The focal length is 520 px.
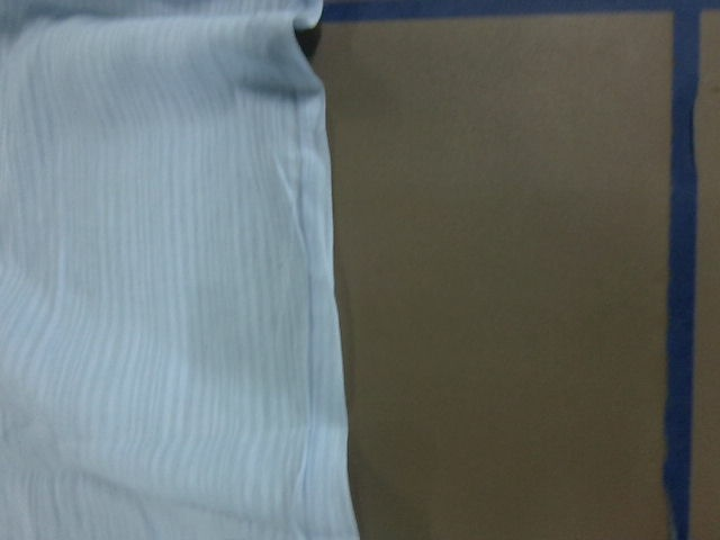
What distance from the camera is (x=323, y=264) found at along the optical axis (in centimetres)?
21.7

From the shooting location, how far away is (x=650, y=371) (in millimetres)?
196

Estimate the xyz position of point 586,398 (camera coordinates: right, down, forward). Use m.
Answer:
(0.086, 0.050, 0.199)

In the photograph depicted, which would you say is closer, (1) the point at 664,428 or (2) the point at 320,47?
(1) the point at 664,428

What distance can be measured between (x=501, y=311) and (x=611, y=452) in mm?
66

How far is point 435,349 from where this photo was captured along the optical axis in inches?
8.27

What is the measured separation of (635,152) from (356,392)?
0.15 m

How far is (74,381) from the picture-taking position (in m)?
0.23

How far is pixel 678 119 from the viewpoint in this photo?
20.1 centimetres

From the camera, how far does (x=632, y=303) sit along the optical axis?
0.653 feet

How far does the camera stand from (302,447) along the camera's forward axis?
8.45 inches

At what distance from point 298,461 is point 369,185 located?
119mm

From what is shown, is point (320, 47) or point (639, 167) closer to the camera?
point (639, 167)

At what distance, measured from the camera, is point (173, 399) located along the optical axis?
223 millimetres

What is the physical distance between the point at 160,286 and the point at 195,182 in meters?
0.05

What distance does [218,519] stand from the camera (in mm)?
218

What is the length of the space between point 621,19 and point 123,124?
219 millimetres

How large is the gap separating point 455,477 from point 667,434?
3.18 inches

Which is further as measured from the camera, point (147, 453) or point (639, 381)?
point (147, 453)

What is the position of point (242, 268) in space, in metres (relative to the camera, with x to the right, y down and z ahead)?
(-0.051, 0.000, 0.222)

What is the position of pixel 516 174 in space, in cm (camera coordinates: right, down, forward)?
(6.3, -3.8, 21.0)
